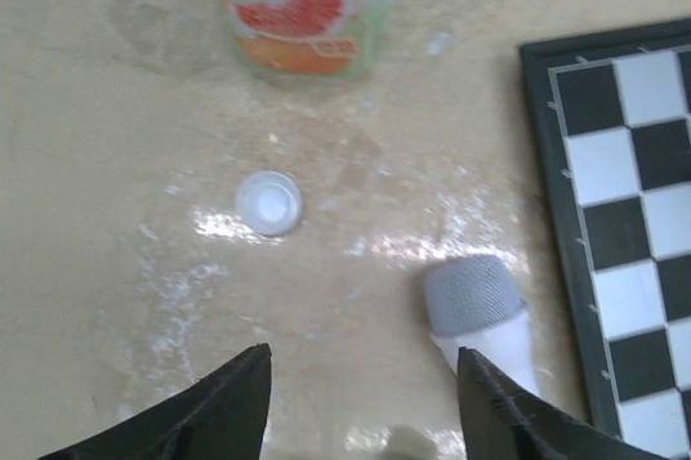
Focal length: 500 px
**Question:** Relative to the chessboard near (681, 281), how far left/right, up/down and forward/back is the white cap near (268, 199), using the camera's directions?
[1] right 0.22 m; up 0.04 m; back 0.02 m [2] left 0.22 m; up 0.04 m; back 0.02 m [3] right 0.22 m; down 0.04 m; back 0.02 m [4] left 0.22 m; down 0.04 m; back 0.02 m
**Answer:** [2] left 0.22 m; up 0.04 m; back 0.02 m

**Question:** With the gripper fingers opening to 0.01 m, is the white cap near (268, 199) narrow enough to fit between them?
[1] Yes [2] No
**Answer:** [2] No

